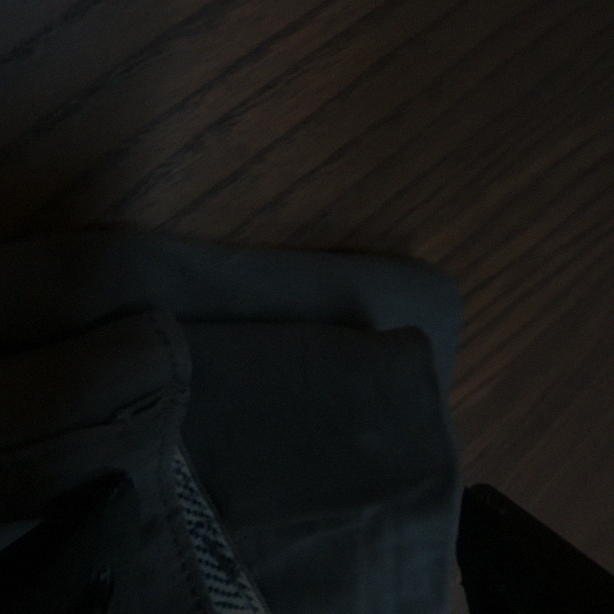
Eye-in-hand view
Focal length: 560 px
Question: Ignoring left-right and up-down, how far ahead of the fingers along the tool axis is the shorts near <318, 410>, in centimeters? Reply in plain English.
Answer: It's 2.4 centimetres.

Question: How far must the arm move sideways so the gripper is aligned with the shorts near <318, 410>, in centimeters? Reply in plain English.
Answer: Around 0.4 centimetres to the right.

